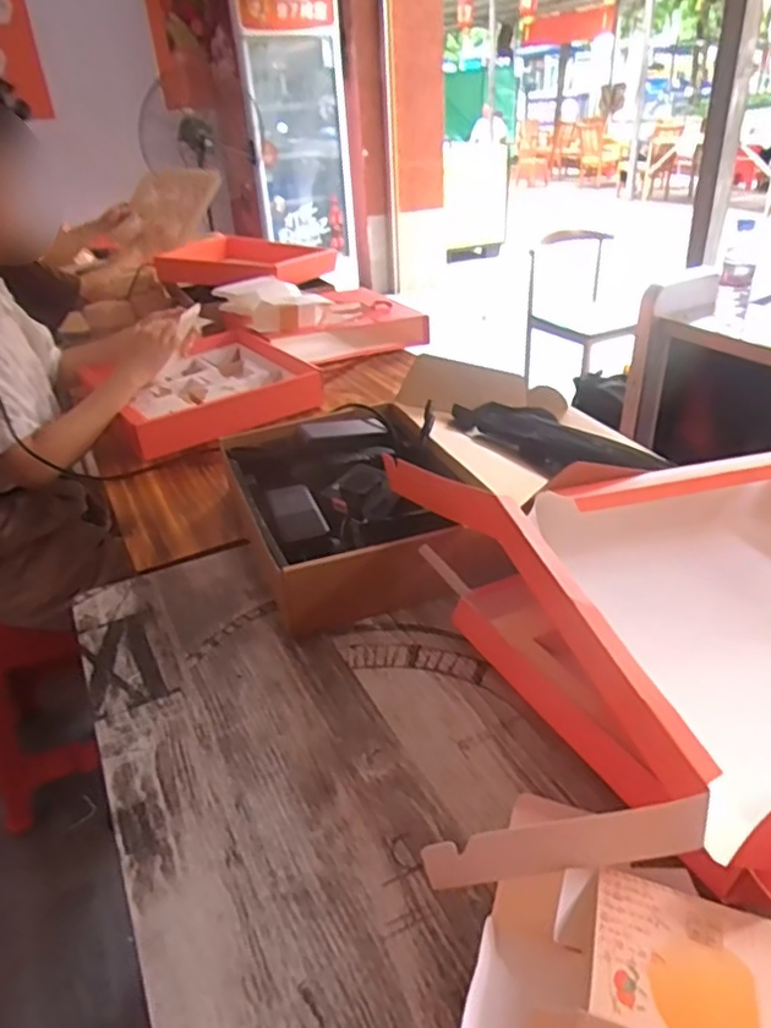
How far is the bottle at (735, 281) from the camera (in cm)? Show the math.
Edge pixels: (750, 218), (724, 328)
Actual span ≈ 20.2 cm
Apparent span = √((750 - 724)² + (328 - 218)²) = 113 px
Focal length ≈ 690 px
Distance = focal length · actual span / apparent span = 690 · 20.2 / 113 = 123.3 cm
